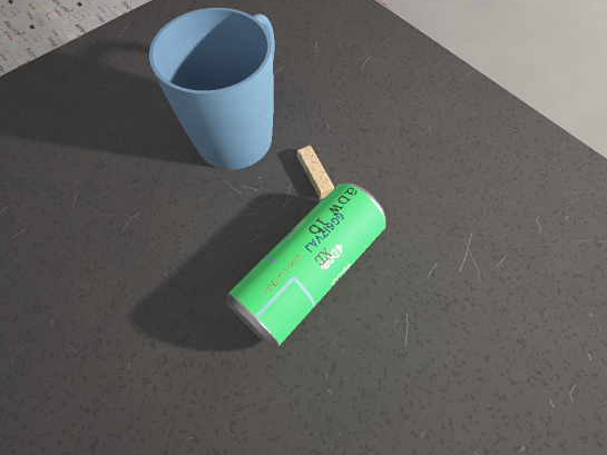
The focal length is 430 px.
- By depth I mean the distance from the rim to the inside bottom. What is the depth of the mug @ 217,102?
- 107 millimeters
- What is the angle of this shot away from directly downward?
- 25°
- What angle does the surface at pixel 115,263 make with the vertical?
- 90°
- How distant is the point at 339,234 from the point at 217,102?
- 132 millimeters
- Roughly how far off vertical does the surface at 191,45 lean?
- 3°
